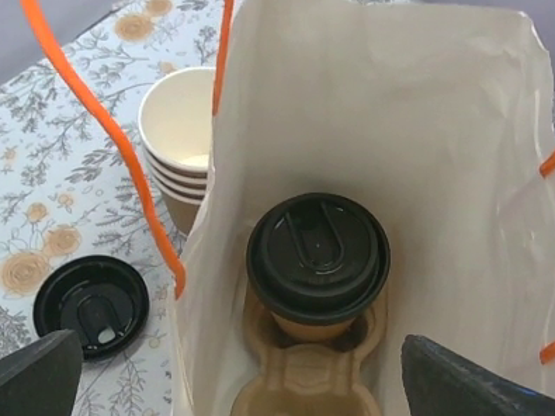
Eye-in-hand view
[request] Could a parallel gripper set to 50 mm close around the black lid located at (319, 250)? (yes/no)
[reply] no
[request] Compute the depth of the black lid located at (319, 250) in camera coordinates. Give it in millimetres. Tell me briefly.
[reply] It's about 331 mm away.
